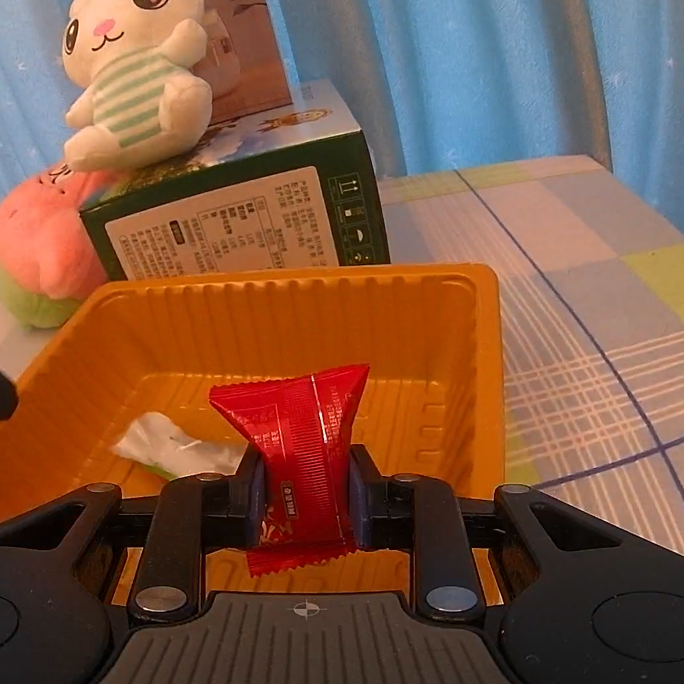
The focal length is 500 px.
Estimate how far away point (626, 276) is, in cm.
31.6
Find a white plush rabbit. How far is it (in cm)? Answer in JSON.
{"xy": [135, 35], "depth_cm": 28.4}
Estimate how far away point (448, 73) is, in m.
0.56
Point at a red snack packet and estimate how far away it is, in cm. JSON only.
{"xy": [297, 421], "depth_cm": 12.8}
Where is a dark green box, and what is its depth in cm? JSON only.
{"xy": [279, 188], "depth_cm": 31.1}
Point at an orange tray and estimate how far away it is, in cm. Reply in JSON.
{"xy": [142, 346], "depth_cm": 34.2}
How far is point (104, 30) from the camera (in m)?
0.28
